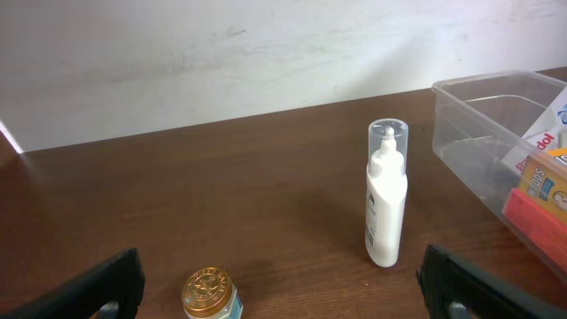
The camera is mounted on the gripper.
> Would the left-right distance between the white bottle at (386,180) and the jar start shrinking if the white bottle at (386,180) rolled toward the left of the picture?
yes
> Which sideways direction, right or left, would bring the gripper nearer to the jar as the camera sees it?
left
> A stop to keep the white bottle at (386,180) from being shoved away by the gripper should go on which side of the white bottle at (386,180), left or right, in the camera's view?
right
